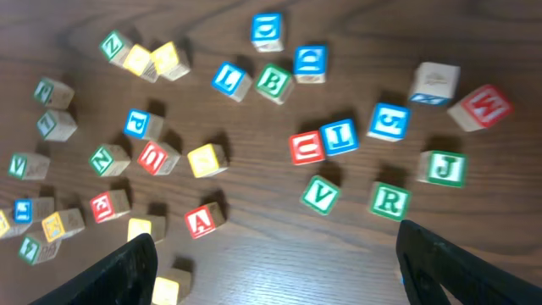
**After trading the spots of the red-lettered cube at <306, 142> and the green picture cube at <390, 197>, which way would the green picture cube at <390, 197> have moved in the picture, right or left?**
Left.

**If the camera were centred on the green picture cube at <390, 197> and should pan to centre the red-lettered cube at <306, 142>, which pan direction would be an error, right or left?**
Right.

